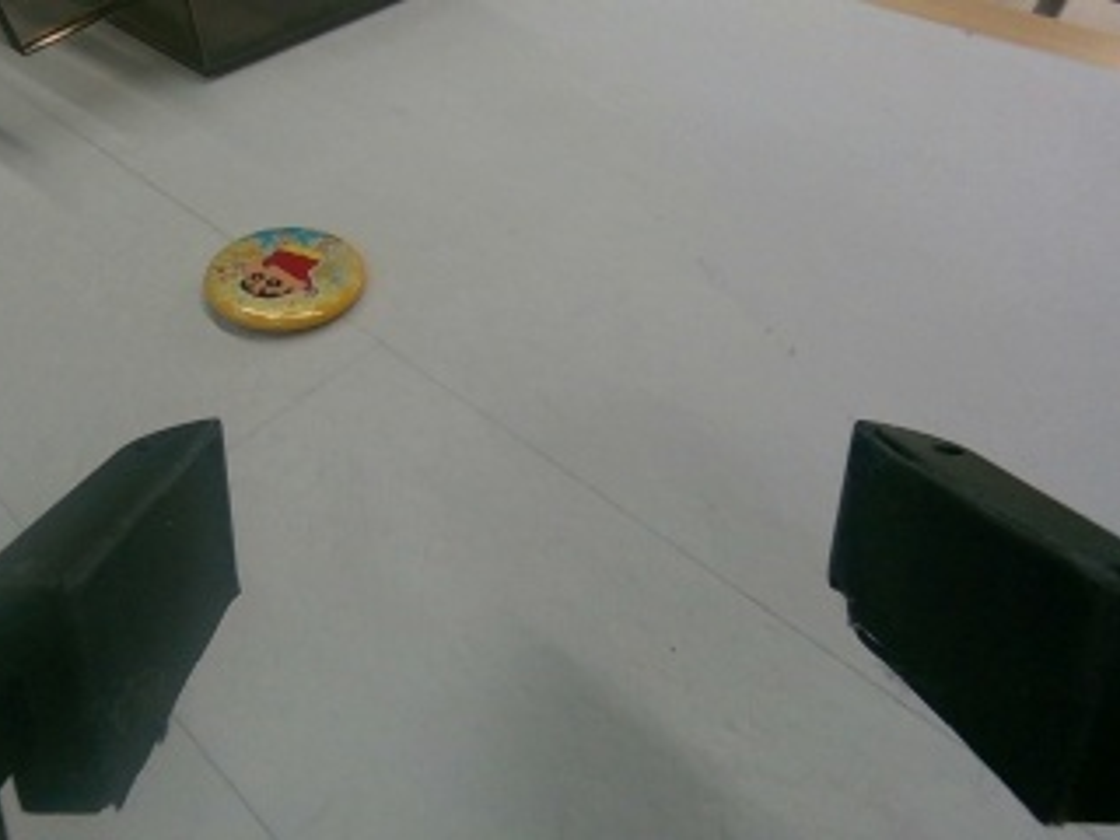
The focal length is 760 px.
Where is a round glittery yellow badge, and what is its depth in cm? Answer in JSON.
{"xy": [288, 274], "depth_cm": 20.9}
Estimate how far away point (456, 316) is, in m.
0.208
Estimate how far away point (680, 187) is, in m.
0.247
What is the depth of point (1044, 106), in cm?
28.0
